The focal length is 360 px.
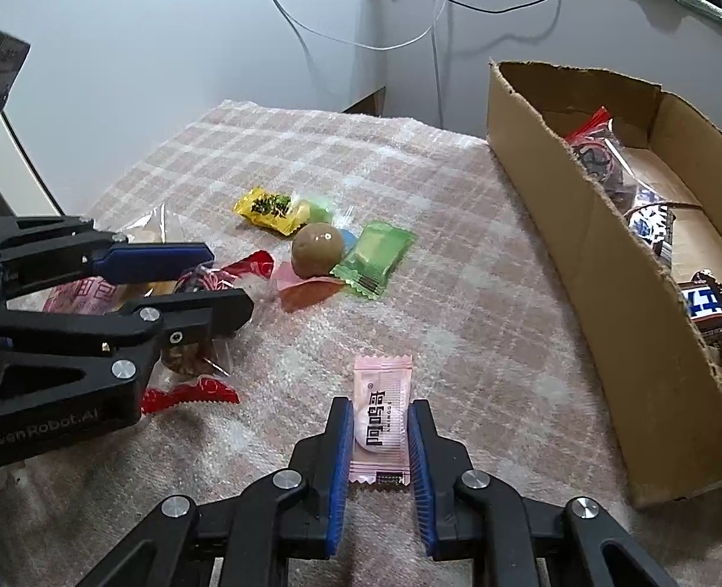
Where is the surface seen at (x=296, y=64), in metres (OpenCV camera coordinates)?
(-0.098, -0.343, 0.460)

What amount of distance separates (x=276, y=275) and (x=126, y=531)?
140 mm

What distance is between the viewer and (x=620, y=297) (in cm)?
9.9

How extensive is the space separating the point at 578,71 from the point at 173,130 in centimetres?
40.3

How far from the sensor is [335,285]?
168mm

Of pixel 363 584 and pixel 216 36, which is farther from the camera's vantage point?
pixel 216 36

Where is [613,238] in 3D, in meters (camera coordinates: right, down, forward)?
(0.082, -0.020, 0.097)

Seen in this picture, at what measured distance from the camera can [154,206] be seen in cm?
24.8

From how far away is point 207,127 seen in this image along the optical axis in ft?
1.064

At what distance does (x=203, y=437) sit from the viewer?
0.420ft

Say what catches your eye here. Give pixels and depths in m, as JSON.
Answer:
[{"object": "cardboard box", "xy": [610, 276], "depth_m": 0.104}, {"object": "pink wrapped candy", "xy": [382, 394], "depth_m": 0.125}]

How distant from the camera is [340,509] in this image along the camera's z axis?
0.073 m

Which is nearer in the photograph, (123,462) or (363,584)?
(363,584)

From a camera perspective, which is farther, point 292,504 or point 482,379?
point 482,379

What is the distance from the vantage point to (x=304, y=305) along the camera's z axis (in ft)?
0.539

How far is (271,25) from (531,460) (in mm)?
543

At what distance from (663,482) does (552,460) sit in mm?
43

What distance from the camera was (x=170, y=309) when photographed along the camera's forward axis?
11.6cm
